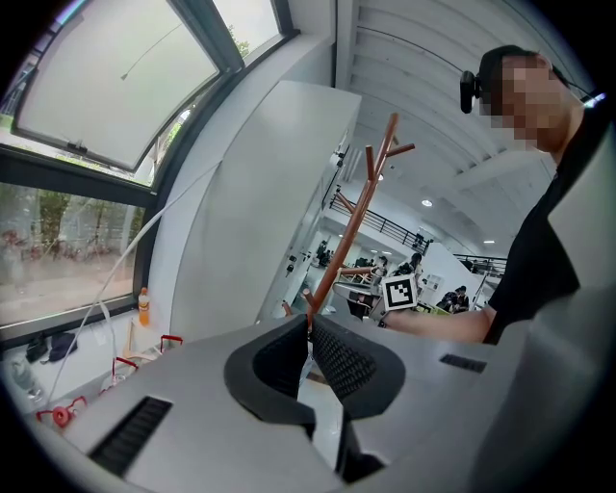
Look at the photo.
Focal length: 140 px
In this photo, of the surface at x=378, y=203 and the stand at x=357, y=222, the one closer to the camera is the stand at x=357, y=222.
The z-distance from the camera to the surface at x=349, y=128 is 0.535 meters.
Out of the surface at x=372, y=308 and the surface at x=406, y=224, closest to the camera is the surface at x=372, y=308.
The camera sees the surface at x=285, y=200 at a depth of 0.479 meters.
The stand at x=357, y=222 and the surface at x=349, y=128 sit about 0.483 meters from each other.
